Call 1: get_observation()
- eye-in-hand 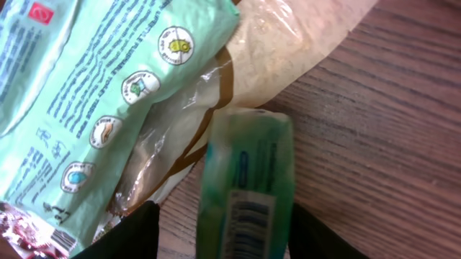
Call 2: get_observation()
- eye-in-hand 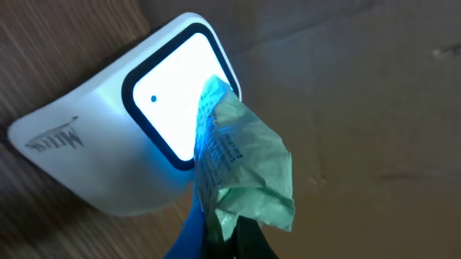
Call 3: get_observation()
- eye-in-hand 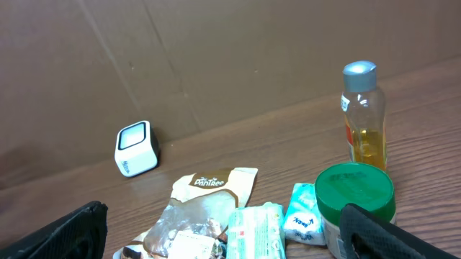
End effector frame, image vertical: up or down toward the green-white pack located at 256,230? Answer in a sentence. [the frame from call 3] Aiming the end effector at the green-white pack located at 256,230 requires, in the camera image, a move down.
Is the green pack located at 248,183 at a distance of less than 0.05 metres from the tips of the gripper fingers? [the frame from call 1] yes
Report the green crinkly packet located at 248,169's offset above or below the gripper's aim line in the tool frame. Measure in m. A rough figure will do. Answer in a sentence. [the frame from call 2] On the wrist cam picture, the green crinkly packet located at 248,169 is away from where the fingers aim, vertically, by 0.03 metres up.
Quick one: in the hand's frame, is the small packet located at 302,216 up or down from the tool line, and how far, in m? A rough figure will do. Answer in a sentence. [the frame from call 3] Looking through the wrist camera, the vertical separation between the gripper's forward line and the small packet located at 302,216 is 0.13 metres down.
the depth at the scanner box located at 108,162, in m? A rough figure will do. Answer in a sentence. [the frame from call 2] The camera is separated from the scanner box located at 108,162 by 0.12 metres.
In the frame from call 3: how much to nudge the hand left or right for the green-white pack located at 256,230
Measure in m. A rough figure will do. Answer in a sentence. The left/right gap between the gripper fingers and the green-white pack located at 256,230 measures 0.03 metres right.
